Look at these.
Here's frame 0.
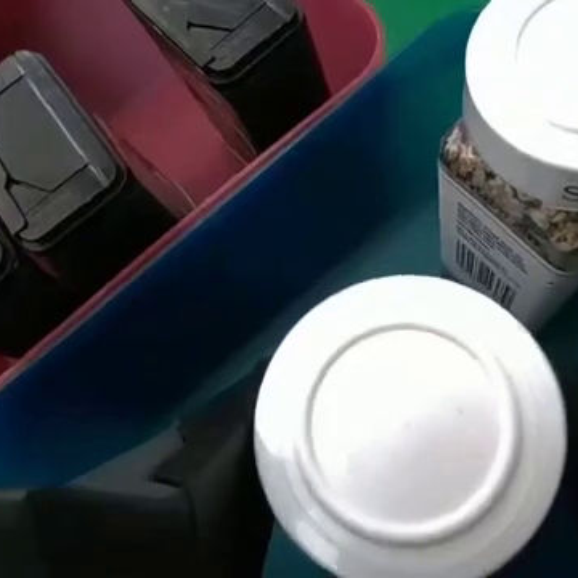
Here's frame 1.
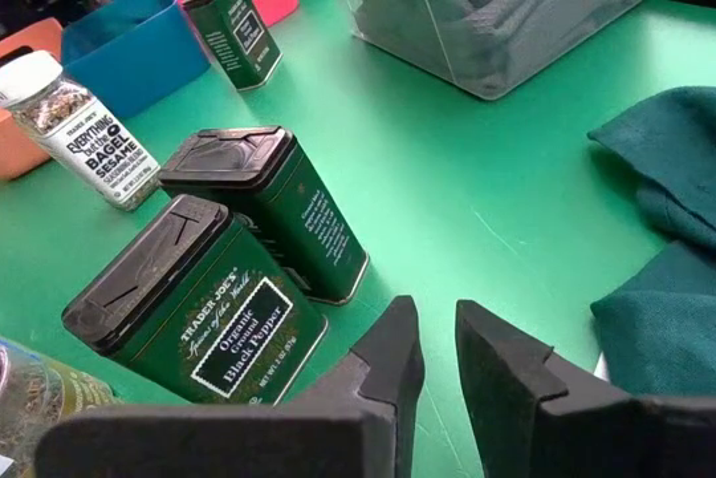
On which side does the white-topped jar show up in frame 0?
right

